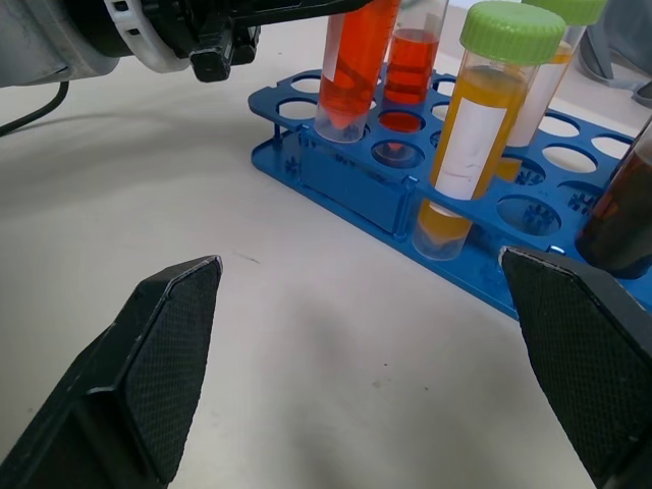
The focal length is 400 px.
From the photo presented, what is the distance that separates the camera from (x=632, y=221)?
14.7cm

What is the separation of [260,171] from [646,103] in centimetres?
38.2

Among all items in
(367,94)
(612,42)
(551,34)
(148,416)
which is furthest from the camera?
(612,42)

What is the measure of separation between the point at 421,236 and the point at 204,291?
0.141 metres

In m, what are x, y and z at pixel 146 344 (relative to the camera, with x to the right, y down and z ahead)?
(-0.027, 0.016, 0.062)

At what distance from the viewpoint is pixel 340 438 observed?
14.5cm

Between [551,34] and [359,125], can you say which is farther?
[359,125]

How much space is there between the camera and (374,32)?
175mm

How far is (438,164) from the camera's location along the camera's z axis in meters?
0.182

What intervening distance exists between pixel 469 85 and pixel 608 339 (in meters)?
0.119

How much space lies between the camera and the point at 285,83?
261 mm

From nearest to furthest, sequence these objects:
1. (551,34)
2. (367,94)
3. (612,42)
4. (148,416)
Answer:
1. (148,416)
2. (551,34)
3. (367,94)
4. (612,42)

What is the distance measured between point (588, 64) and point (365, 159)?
37.5 cm

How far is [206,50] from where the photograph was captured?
0.139m

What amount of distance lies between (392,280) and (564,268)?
12.9 cm

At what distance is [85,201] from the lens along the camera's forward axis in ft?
0.757

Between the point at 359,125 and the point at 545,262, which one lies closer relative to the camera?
the point at 545,262

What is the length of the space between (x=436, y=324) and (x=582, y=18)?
0.151 metres

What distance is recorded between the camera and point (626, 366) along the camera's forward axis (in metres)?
0.061

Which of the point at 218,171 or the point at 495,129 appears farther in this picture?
the point at 218,171

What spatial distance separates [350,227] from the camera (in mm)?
233

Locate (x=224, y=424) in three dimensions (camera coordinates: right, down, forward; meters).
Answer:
(-0.035, 0.066, 0.146)

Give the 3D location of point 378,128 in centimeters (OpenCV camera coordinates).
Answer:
(3.3, -6.5, 22.6)
